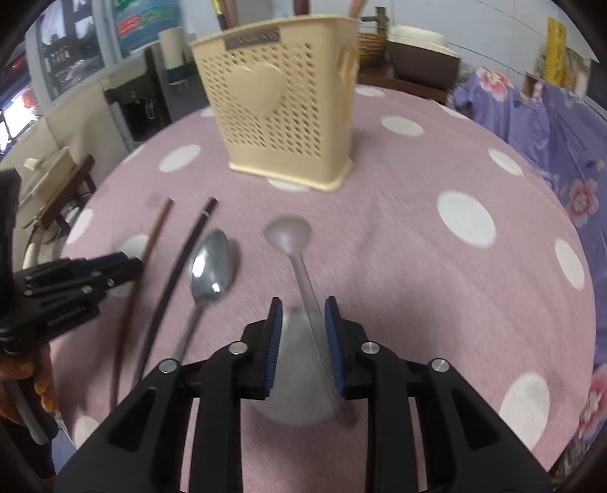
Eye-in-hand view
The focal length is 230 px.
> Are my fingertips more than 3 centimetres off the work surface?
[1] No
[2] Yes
1
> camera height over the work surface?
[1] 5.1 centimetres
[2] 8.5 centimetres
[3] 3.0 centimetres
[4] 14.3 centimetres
4
